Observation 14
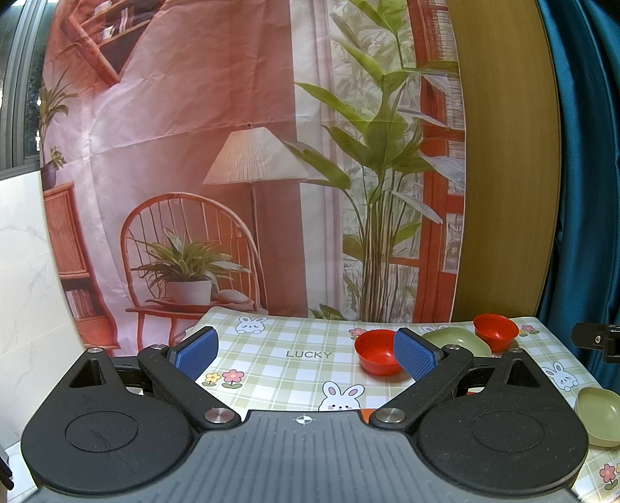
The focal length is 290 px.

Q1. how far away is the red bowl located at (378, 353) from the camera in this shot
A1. I'd say 51.6cm.

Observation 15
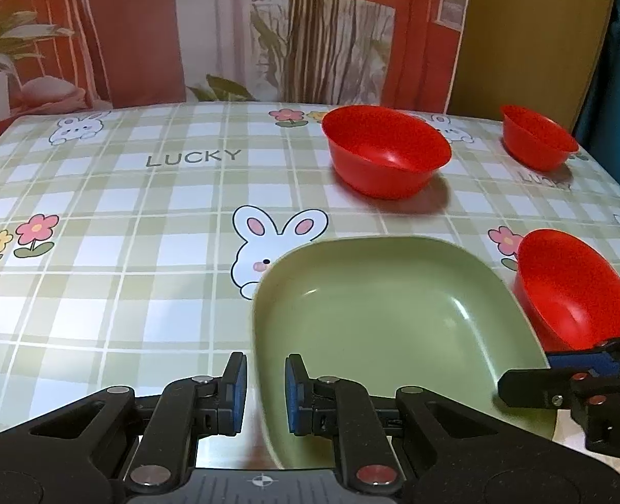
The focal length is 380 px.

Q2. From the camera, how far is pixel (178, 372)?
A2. I'd say 18.3cm.

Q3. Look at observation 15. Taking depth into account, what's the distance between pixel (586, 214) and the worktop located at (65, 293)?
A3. About 48.7cm, straight-line.

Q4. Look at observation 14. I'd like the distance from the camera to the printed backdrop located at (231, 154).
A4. Somewhere near 54.6cm.

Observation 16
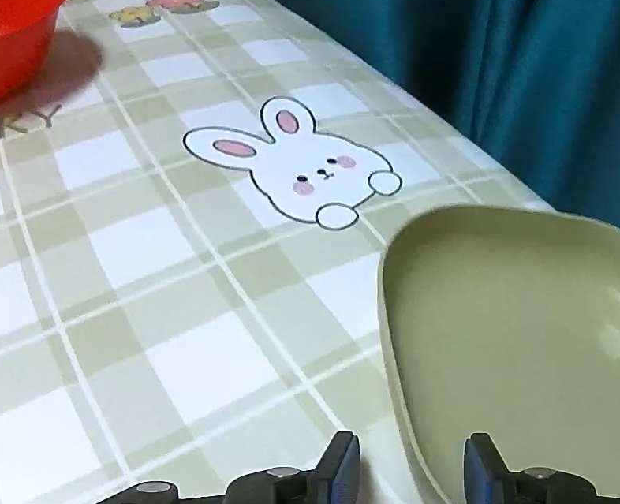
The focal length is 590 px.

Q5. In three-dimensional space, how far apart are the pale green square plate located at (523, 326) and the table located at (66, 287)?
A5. Around 18.1cm.

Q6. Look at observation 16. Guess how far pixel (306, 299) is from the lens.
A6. Maybe 23.4cm.

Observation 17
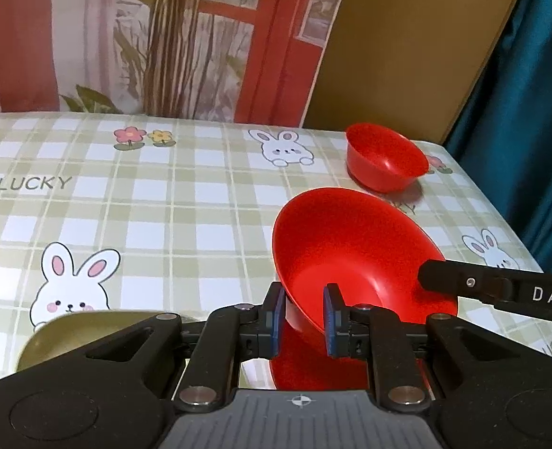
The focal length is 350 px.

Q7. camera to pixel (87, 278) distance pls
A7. Approximately 23.1cm.

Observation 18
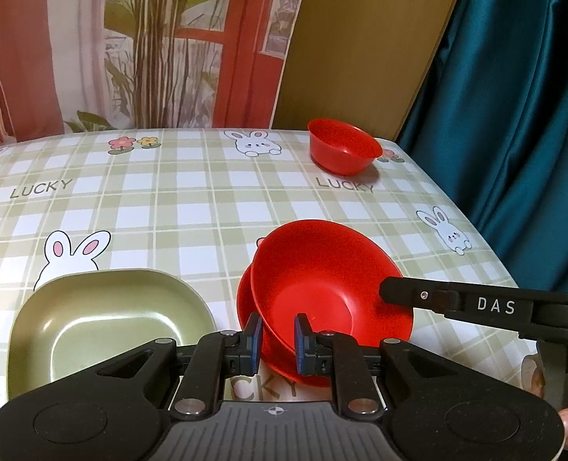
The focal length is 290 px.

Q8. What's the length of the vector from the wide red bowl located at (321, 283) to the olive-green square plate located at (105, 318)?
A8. It's about 15.0cm.

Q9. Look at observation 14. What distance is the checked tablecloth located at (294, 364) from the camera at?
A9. I'd say 50.4cm.

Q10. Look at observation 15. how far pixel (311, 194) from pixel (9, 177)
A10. 29.7cm or so.

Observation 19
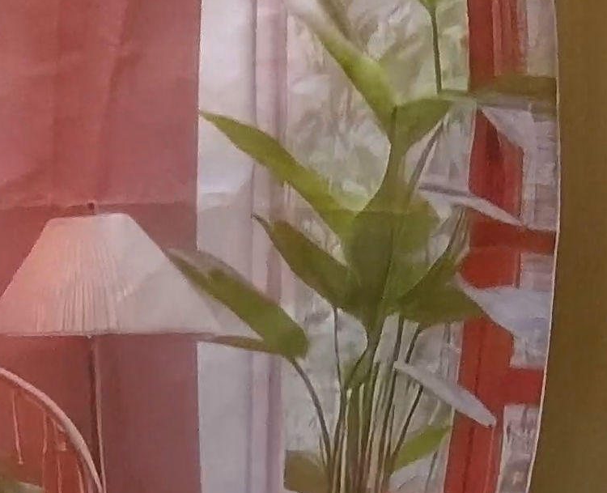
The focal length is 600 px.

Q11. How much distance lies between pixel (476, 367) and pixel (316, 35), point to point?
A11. Somewhere around 35.5cm.

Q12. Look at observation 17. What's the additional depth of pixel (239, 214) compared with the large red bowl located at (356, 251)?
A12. 12.3cm more distance.

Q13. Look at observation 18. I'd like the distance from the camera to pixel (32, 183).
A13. Somewhere near 23.8cm.

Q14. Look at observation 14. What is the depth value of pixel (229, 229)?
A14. The camera is 61.2cm from pixel (229, 229).

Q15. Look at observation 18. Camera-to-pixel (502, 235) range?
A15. About 47.1cm.

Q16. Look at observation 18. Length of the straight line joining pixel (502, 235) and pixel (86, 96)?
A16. 78.1cm or so.

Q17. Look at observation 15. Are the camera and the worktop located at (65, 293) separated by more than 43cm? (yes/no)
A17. No.

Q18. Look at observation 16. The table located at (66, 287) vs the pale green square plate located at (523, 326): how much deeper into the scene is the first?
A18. Close to 3.6cm.

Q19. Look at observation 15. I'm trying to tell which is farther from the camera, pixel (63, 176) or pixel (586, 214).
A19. Pixel (586, 214) is further away.

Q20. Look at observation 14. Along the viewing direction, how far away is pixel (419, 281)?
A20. About 62.3cm.

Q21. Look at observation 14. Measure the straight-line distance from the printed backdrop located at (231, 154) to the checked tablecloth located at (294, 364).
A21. Best guess: 42.5cm.

